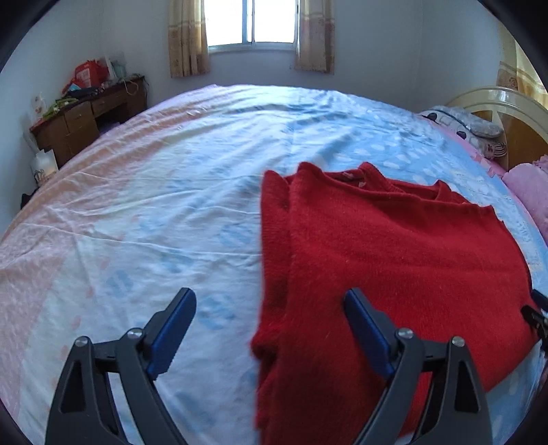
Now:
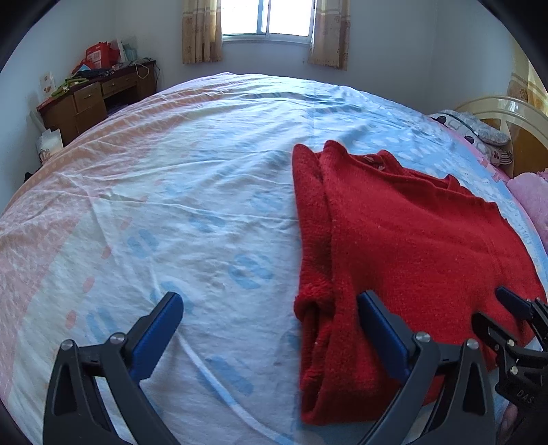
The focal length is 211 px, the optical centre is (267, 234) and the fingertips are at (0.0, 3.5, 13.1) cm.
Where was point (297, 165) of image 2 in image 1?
[264, 195]
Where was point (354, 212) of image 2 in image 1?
[319, 246]
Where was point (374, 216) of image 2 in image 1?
[344, 247]
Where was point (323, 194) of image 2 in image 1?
[286, 228]
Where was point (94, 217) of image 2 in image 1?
[78, 255]
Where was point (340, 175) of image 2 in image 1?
[311, 201]
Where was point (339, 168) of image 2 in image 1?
[310, 193]
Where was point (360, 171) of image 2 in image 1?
[337, 192]
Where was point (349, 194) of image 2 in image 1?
[317, 224]
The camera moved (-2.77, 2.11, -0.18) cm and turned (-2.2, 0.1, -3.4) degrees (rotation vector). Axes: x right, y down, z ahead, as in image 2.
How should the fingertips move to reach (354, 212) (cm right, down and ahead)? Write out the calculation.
Same point in image 1: (319, 246)
Lens distortion: too large to triangulate
Estimated depth ≈ 13.9 cm
Right of the camera ≈ 6.1 cm
Down from the camera ≈ -1.5 cm
From the fingertips = (right, down, depth) − fingertips = (6.1, -1.5, 13.9) − (0.0, 3.5, 13.1) = (6.1, -5.0, 0.8) cm
Is that point where the fingertips would close? no
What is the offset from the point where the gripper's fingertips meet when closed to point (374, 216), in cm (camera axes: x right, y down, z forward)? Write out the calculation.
Same point in image 1: (344, 247)
Lens distortion: too large to triangulate
Estimated depth ≈ 14.6 cm
Right of the camera ≈ 8.2 cm
Down from the camera ≈ -1.3 cm
From the fingertips = (right, down, depth) − fingertips = (8.2, -1.3, 14.6) − (0.0, 3.5, 13.1) = (8.2, -4.8, 1.5) cm
Is that point where the fingertips would close? no
